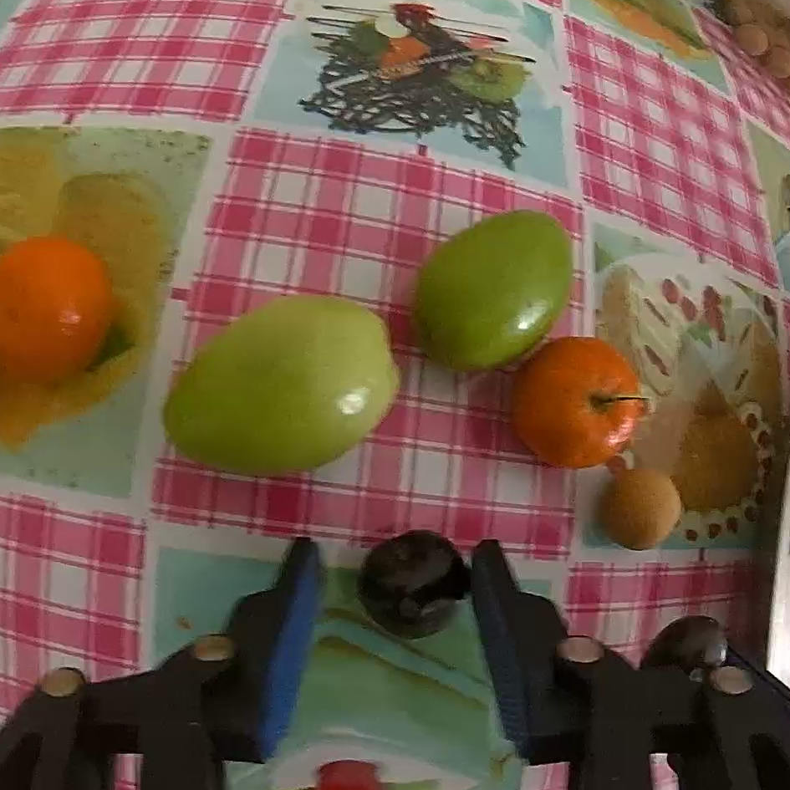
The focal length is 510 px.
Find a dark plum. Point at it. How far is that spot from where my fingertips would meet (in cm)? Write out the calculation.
Where the fingertips would meet: at (389, 549), depth ~ 13.1 cm
Dark plum: at (412, 593), depth ~ 11.4 cm
Forward = object depth - fingertip depth = 11.4 - 13.1 = -1.7 cm
Right of the fingertips ~ 0.5 cm
Down from the fingertips ~ 0.7 cm
Total distance = sqrt(forward**2 + right**2 + down**2) = sqrt((-1.7)**2 + 0.5**2 + 0.7**2) = 1.9 cm
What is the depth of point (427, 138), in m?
0.156
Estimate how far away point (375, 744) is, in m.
0.125
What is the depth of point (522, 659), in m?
0.077
